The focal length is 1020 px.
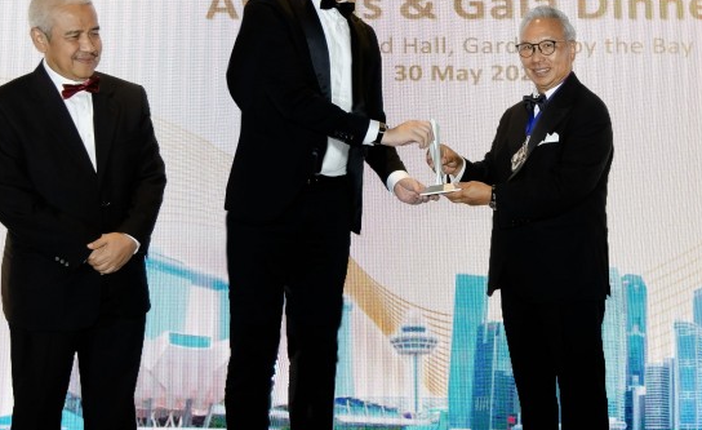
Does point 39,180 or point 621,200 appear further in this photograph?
point 621,200

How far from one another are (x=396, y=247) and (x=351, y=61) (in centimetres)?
126

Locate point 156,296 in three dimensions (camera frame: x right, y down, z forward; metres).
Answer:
(-0.78, 0.33, 4.32)

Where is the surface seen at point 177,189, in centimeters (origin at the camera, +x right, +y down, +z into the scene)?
(-70, -11, 430)

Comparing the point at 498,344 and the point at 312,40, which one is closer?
the point at 312,40

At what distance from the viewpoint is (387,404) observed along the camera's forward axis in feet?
13.7

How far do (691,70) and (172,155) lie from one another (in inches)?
84.9

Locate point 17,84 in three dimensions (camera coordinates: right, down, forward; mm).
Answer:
(-935, -371, 3000)

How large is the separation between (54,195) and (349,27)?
0.97 meters

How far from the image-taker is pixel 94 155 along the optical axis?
9.94 feet

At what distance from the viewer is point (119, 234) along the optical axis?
2.99 m

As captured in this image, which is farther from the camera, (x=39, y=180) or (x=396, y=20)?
(x=396, y=20)

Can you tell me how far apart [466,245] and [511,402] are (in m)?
0.65

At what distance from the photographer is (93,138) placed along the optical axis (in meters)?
3.04

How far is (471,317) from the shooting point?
4139 millimetres

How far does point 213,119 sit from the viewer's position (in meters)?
4.29

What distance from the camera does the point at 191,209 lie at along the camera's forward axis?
4.29 meters

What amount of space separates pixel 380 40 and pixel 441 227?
809 millimetres

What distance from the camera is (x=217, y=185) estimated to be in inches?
169

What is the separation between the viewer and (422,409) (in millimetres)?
4150

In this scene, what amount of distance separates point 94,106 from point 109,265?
47 centimetres
